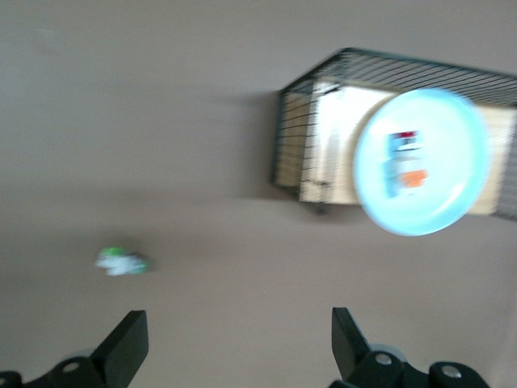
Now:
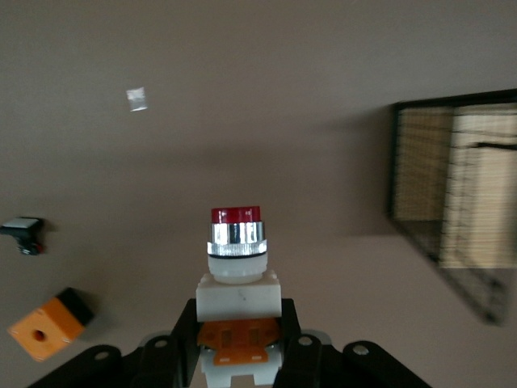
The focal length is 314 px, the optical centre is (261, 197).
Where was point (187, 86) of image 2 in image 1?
[103, 39]
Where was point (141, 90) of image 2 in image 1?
[55, 32]
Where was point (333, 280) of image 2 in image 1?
[222, 236]
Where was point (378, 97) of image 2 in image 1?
[269, 81]
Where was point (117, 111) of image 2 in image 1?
[23, 47]
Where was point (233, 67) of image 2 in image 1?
[150, 31]
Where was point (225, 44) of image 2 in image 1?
[146, 9]
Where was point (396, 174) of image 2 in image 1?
[279, 146]
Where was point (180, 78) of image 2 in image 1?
[98, 30]
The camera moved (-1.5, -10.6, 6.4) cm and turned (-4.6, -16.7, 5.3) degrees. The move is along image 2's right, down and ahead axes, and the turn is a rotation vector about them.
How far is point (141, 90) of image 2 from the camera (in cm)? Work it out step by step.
In image 1: (55, 32)
Lens distortion: small
Corrected for the turn = (55, 32) rotated by (4.6, 16.7, -5.3) degrees = (149, 38)
Shift in y = 38 - 90 = -52 px
Pixels from centre = 38 - 197 = -159 px
Depth = (focal length × move down - pixels from centre × move ahead) / shift = (314 × (-10.6) - (-159) × 6.4) / (-52) = (-3328.4 - (-1017.6)) / (-52) = -2310.8 / (-52) = 44.4 cm
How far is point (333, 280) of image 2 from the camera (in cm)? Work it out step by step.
In image 1: (222, 236)
Lens distortion: small
Corrected for the turn = (222, 236) rotated by (4.6, 16.7, -5.3) degrees = (317, 210)
Shift in y = 210 - 280 = -70 px
Pixels from centre = 210 - 197 = 13 px
Depth = (focal length × move down - pixels from centre × move ahead) / shift = (314 × (-10.6) - 13 × 6.4) / (-70) = (-3328.4 - 83.2) / (-70) = -3411.6 / (-70) = 48.7 cm
